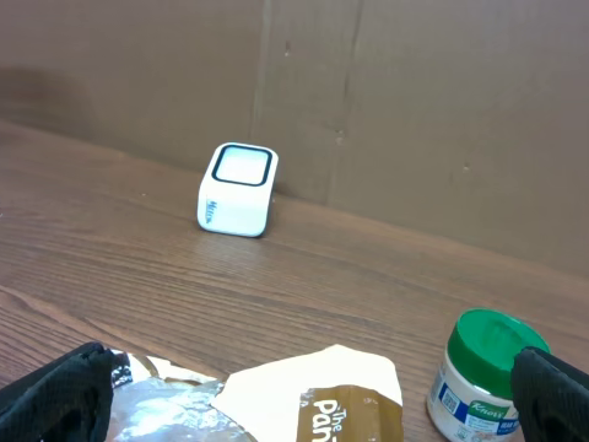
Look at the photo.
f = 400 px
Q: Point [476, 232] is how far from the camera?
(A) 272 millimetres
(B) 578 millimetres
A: (B)
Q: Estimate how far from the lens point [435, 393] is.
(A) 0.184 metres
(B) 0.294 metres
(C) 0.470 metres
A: (B)
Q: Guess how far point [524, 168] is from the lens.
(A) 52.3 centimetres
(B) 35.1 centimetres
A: (A)
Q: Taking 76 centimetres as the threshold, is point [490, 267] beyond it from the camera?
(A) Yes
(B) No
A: (B)
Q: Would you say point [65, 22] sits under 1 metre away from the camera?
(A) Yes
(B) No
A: (A)
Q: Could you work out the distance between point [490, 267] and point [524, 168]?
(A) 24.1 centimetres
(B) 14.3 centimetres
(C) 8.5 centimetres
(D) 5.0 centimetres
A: (B)
